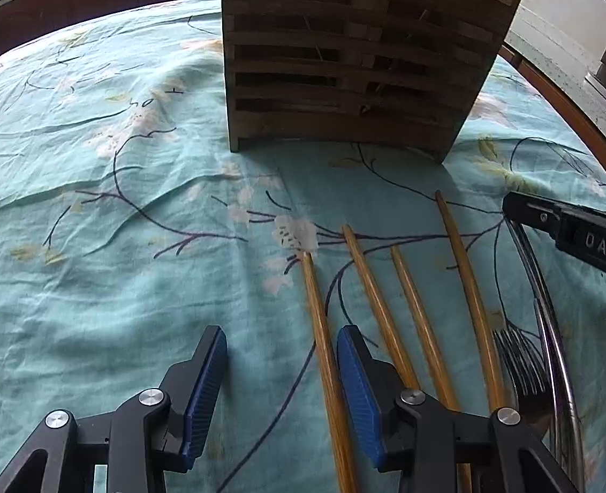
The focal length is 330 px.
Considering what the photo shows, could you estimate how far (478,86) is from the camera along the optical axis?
0.172 metres

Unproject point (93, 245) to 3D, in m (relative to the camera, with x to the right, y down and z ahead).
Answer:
(-0.109, 0.000, 0.153)

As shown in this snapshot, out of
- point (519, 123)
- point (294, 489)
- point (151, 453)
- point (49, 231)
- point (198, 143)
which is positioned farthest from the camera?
point (519, 123)

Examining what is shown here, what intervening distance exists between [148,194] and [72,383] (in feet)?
0.358

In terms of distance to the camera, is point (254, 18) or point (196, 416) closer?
point (196, 416)

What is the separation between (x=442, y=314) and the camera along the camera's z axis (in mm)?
163

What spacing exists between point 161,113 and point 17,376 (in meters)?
0.188

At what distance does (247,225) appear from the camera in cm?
17.4

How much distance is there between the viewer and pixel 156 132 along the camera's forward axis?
0.198 m

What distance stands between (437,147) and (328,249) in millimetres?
118

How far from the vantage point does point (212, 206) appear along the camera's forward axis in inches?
6.96

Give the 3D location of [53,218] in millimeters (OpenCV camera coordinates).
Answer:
(-144, -16, 157)

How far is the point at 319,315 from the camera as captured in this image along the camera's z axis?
0.494 ft

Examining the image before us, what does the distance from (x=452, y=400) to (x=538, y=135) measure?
0.288 m

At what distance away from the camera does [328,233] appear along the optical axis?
0.584ft

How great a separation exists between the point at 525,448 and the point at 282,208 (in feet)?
0.514

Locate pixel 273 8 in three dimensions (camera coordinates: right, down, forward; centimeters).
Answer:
(-1.2, -11.3, 13.2)

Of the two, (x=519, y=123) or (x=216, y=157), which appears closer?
(x=216, y=157)

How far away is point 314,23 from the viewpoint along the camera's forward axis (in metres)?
0.142

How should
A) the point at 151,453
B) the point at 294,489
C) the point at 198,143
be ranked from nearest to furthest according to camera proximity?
the point at 151,453, the point at 294,489, the point at 198,143

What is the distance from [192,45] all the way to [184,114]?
11.5cm

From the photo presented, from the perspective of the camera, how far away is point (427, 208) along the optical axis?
7.84 inches

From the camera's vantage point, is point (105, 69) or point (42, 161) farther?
point (105, 69)
